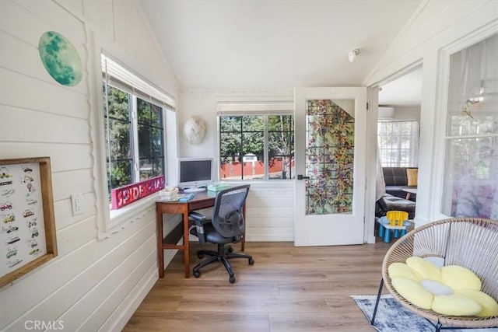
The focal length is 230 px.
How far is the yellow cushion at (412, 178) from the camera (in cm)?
463.3
